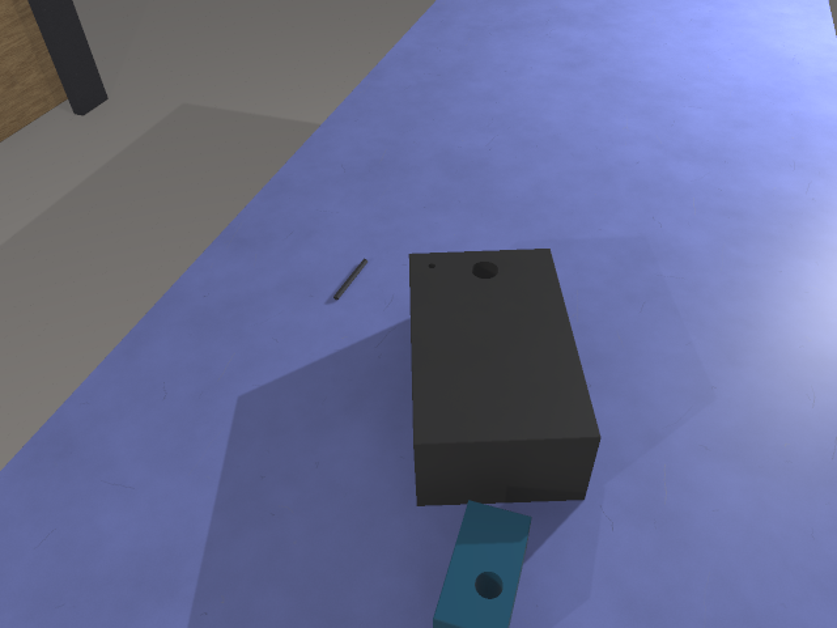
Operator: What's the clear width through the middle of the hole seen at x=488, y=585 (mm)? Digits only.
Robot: 14
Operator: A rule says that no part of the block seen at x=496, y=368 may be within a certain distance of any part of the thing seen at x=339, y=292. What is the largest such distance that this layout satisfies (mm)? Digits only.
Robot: 63
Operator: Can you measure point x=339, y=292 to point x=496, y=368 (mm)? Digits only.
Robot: 190
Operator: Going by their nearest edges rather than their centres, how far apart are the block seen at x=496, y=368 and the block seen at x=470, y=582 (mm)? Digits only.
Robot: 18
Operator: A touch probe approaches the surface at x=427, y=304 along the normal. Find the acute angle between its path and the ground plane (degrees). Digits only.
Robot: 90
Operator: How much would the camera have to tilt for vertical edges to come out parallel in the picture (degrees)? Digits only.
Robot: 44
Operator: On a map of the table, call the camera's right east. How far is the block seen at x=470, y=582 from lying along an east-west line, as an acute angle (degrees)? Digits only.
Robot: 72
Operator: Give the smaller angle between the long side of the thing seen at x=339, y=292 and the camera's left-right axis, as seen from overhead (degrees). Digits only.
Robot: 65
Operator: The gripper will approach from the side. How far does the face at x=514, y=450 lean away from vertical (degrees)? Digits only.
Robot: 0
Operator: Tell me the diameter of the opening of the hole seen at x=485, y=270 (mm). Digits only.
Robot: 19
